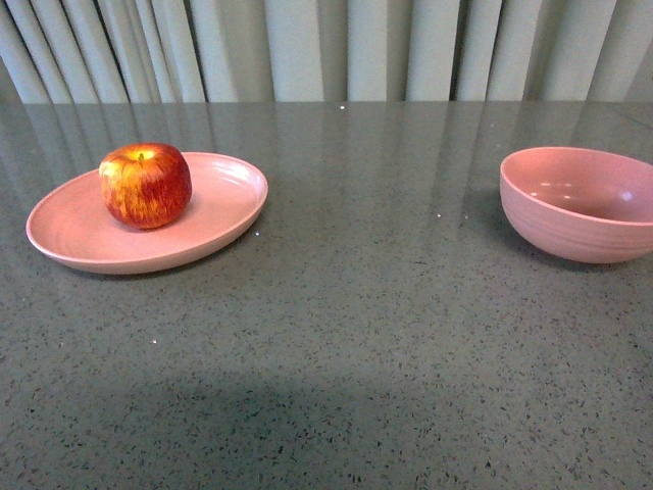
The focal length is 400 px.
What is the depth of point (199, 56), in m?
0.664
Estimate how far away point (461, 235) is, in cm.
35.0
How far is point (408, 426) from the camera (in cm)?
20.4
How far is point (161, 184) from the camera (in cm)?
31.5
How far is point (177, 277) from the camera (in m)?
0.301
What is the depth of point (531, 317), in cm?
26.7
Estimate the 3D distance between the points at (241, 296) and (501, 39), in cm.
60.7
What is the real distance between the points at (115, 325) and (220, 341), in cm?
7.4
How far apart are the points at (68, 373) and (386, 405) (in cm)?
18.3
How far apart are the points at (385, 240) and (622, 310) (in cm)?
17.5
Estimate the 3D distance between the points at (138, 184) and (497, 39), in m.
0.608
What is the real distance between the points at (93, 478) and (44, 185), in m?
0.366
